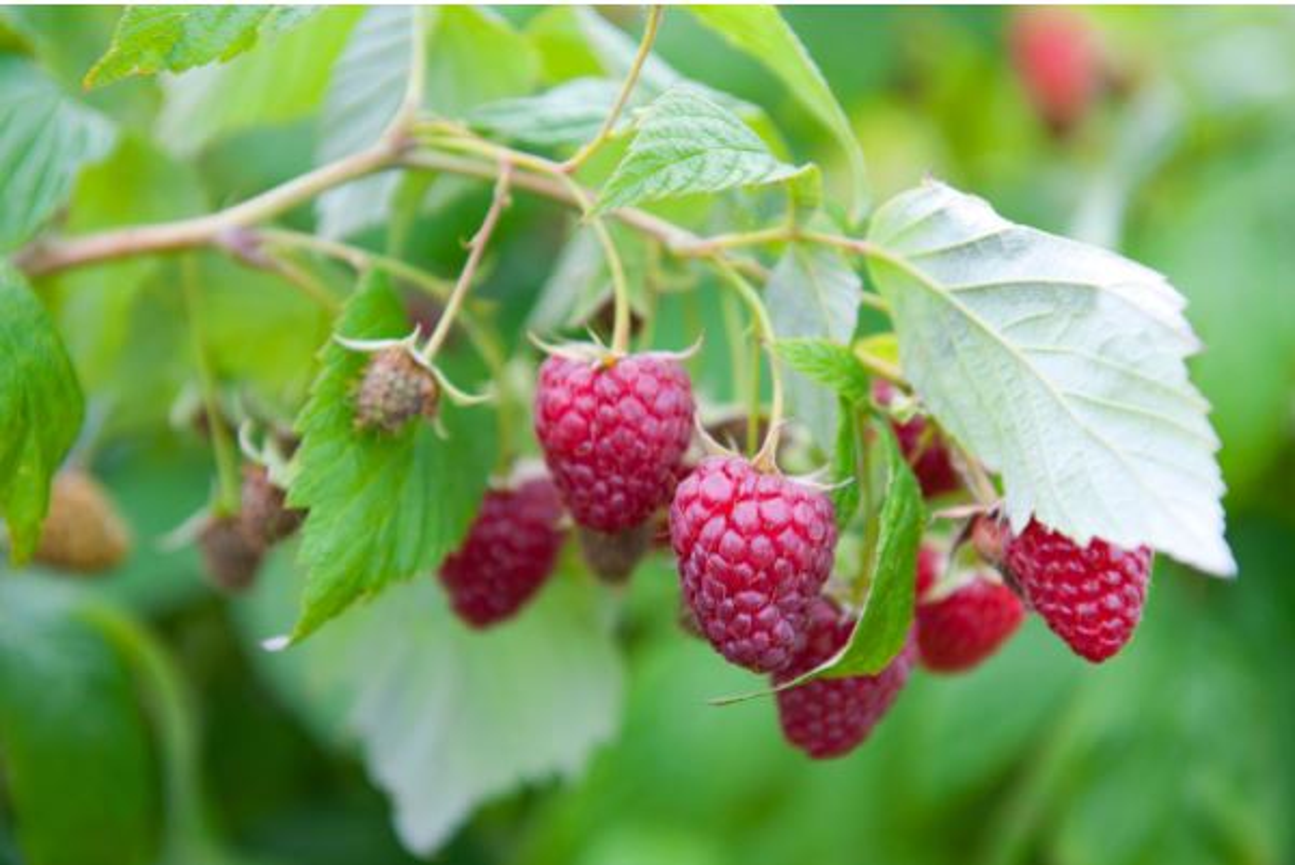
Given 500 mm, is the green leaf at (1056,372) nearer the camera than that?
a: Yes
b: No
a: Yes

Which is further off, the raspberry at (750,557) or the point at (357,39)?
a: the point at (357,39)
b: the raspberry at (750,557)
a: the point at (357,39)

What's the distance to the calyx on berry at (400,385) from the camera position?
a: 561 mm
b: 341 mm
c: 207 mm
b: 341 mm

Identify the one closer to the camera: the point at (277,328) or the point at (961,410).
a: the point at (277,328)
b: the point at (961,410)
b: the point at (961,410)

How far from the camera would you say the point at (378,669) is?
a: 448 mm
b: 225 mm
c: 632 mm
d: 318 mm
a: 448 mm

